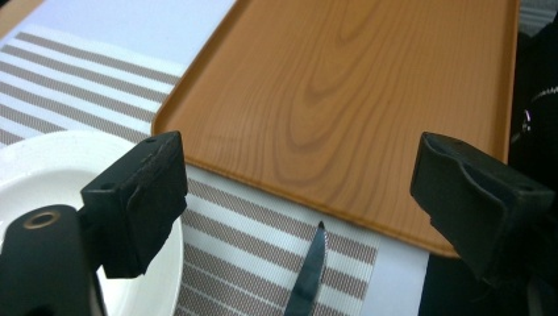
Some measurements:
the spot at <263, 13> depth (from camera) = 0.312 metres
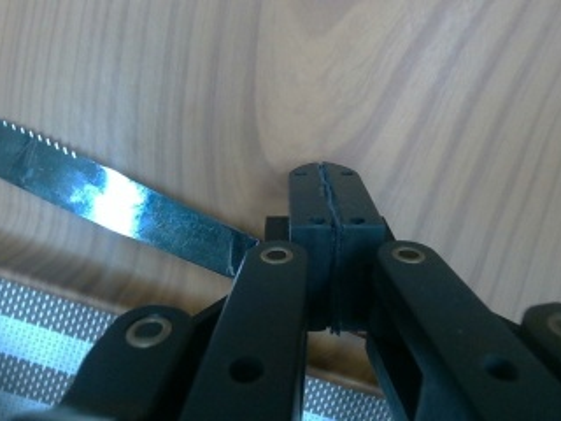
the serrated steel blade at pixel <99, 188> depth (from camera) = 0.107 metres
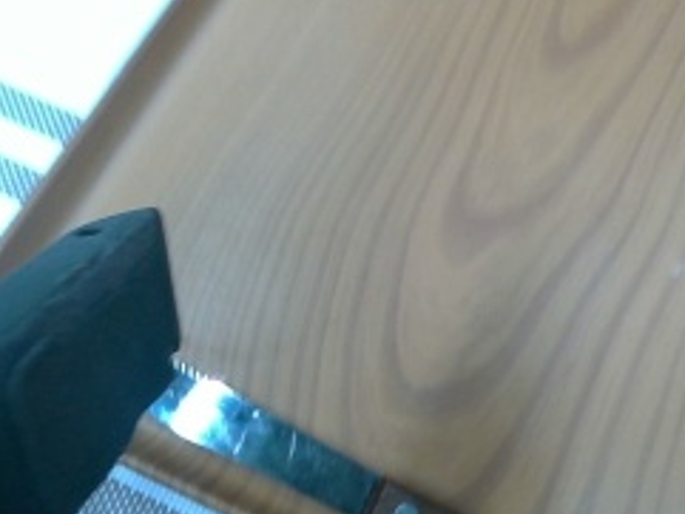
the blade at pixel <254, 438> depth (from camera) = 0.172 metres
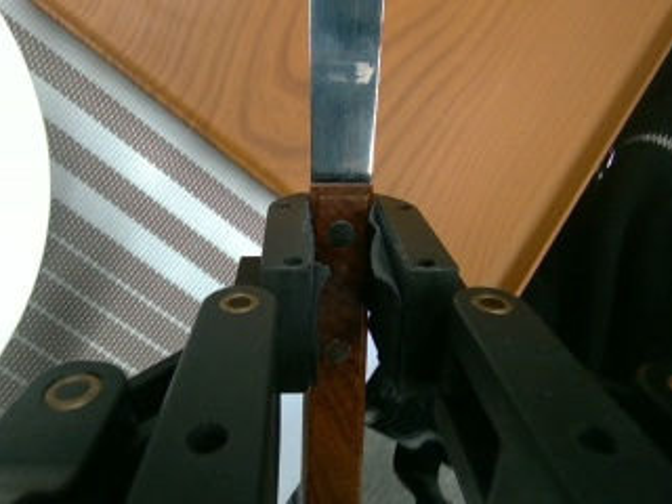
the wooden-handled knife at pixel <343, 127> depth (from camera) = 0.091 metres
